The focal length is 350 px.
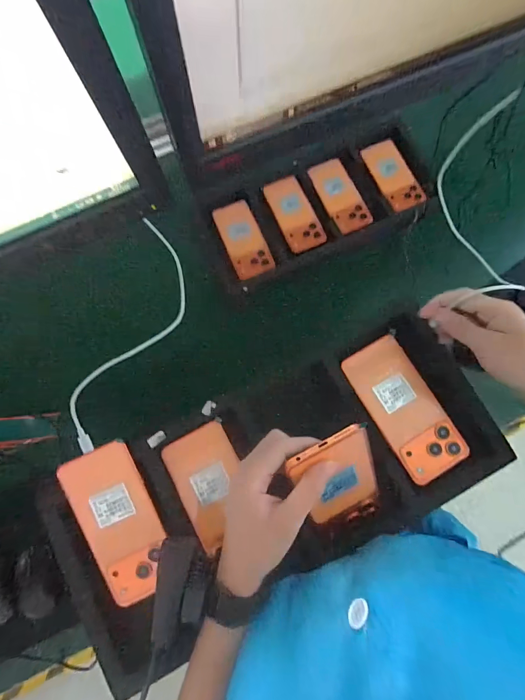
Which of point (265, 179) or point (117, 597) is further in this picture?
point (265, 179)

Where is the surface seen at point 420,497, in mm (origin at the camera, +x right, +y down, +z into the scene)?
(174, 164, 390)

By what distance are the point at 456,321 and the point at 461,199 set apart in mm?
460

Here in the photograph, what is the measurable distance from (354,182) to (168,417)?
0.600 meters

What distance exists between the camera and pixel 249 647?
279 mm

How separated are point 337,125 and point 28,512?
92.1cm

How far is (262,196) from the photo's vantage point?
70.9 centimetres

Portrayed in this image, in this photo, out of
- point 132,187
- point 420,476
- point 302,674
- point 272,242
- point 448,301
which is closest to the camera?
point 132,187

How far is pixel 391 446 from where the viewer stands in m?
0.403

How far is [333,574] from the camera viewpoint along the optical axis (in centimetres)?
31.0

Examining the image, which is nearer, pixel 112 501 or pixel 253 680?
pixel 253 680

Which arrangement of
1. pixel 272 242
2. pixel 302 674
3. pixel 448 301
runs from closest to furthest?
pixel 302 674 < pixel 448 301 < pixel 272 242

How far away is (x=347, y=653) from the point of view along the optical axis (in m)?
0.244

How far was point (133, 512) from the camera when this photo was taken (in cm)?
37.6

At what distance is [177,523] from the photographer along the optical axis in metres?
0.384

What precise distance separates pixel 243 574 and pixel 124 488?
16.5 centimetres

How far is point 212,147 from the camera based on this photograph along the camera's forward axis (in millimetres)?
227

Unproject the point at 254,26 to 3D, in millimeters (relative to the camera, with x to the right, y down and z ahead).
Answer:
(-4, -175, 191)

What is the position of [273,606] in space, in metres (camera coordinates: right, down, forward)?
(0.010, 0.221, 0.303)

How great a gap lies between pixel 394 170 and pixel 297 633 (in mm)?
768

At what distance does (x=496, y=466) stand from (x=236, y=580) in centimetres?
30.0

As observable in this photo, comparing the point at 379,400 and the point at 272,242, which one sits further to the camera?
the point at 272,242

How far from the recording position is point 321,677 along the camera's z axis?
9.37 inches
